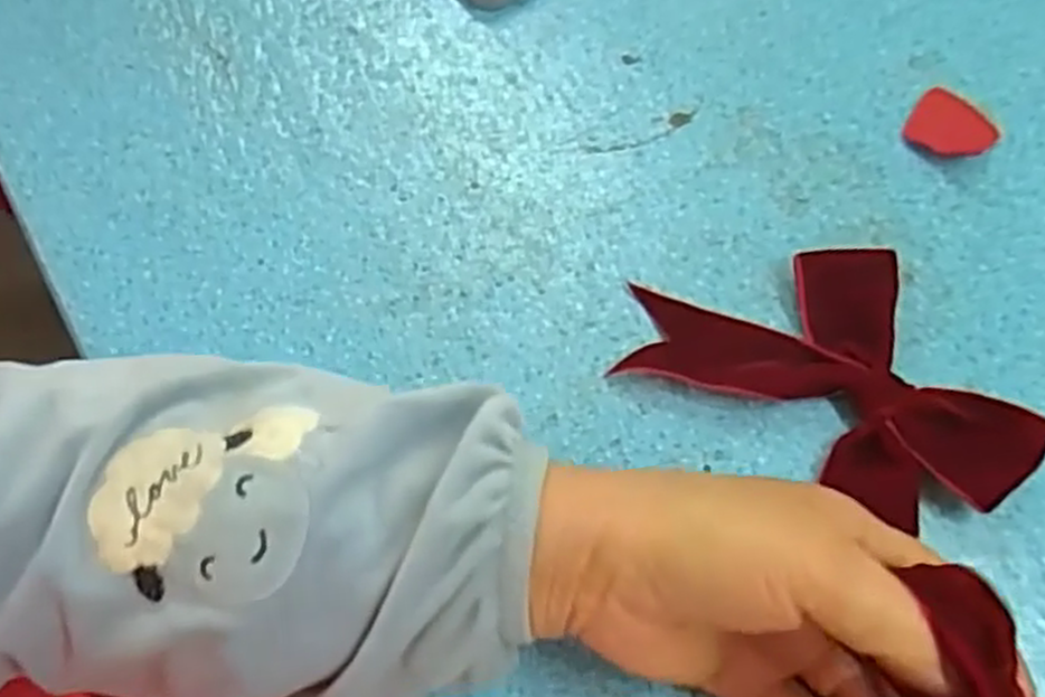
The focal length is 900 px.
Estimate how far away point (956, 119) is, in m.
0.378
